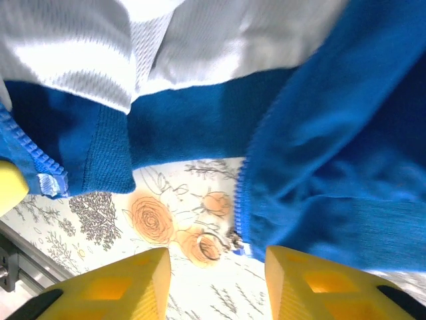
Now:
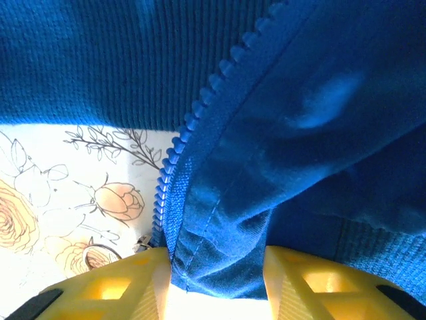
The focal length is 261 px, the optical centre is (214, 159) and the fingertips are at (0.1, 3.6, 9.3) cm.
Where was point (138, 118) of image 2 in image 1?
[224, 152]
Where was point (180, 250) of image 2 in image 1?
[252, 231]
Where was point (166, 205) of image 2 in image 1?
[241, 201]
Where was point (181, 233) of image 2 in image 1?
[251, 218]
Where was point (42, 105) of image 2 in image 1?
[176, 152]
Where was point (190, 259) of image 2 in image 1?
[259, 235]
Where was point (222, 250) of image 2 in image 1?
[276, 222]
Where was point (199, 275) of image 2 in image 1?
[266, 245]
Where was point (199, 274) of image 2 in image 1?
[266, 245]
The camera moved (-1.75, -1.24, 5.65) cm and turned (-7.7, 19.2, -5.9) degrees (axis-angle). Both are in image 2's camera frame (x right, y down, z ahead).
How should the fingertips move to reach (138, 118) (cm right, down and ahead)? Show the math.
In image 1: (224, 152)
Lens distortion: small
With the camera's turn undone = (224, 152) rotated by (7.7, -19.2, 5.9) degrees = (136, 112)
Disparity in y = 112 - 118 = -6 px, too small to triangulate
Estimated depth ≈ 8.1 cm
Right of the camera = (x - centre x) × depth / focal length = (138 - 214) × 8.1 / 261 = -2.4 cm
Down from the camera = (y - centre y) × depth / focal length = (118 - 159) × 8.1 / 261 = -1.3 cm
From the fingertips = (right, down, depth) - fingertips = (-2.4, -1.3, 8.1) - (0.1, 3.6, 9.3) = (-2.5, -4.9, -1.2) cm
If I closed now, would that point be between the fingertips? no
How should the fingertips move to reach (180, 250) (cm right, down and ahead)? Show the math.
In image 1: (252, 231)
Lens distortion: small
With the camera's turn undone = (252, 231) rotated by (7.7, -19.2, 5.9) degrees = (158, 194)
Disparity in y = 194 - 250 = -56 px
Pixels from centre = 194 - 159 = 35 px
Depth = (focal length × move down - pixels from centre × move ahead) / disparity = (261 × (-1.24) - 35 × 5.65) / (-56) = (-323.64 - 197.75) / (-56) = -521.39 / (-56) = 9.3 cm
Right of the camera = (x - centre x) × depth / focal length = (180 - 214) × 9.3 / 261 = -1.2 cm
Down from the camera = (y - centre y) × depth / focal length = (250 - 159) × 9.3 / 261 = 3.2 cm
From the fingertips = (right, down, depth) - fingertips = (-1.2, 3.2, 9.3) - (0.1, 3.6, 9.3) = (-1.3, -0.4, 0.0) cm
If I closed now, would that point be between the fingertips? yes
